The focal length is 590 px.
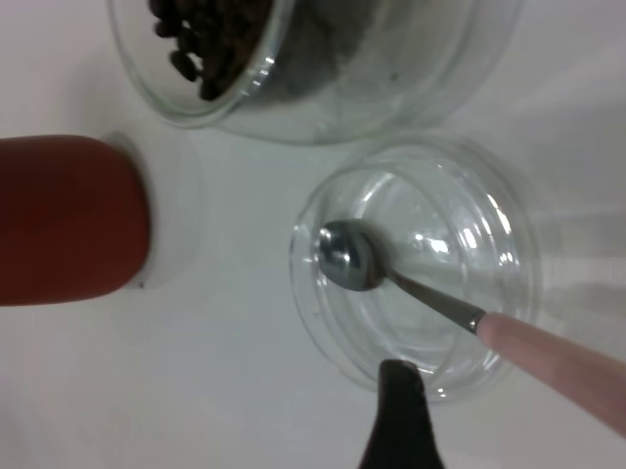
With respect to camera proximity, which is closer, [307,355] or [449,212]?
[449,212]

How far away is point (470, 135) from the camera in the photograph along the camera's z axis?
0.606ft

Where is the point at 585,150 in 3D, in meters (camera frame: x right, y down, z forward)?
(0.074, -0.024, 0.160)

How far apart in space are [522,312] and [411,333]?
0.043m

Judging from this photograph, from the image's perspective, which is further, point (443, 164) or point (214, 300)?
point (214, 300)

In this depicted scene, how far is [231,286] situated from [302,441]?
0.078m

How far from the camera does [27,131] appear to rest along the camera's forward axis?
0.449 meters

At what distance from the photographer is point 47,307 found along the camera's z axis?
1.528ft

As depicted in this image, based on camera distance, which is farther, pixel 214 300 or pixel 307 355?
pixel 214 300

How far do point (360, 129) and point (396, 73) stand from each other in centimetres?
2.5

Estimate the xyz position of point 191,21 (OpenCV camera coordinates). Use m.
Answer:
(-0.034, -0.063, 0.174)

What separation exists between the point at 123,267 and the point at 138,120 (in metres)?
0.081

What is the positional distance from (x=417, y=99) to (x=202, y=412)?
206 millimetres

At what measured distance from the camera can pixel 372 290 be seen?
0.222 metres

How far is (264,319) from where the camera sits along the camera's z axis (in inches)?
10.65

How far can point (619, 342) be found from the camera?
0.524 ft

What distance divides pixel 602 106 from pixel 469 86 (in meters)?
0.040

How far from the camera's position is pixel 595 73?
0.156 metres

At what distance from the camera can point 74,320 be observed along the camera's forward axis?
0.430 m

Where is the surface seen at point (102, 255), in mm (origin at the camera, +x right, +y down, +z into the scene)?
(-107, 8, 313)

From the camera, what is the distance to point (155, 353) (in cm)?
34.9

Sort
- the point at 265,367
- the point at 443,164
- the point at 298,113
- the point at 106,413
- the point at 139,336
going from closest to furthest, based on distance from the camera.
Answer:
the point at 443,164 → the point at 298,113 → the point at 265,367 → the point at 139,336 → the point at 106,413

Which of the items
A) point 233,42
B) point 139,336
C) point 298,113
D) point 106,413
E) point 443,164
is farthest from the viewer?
point 106,413
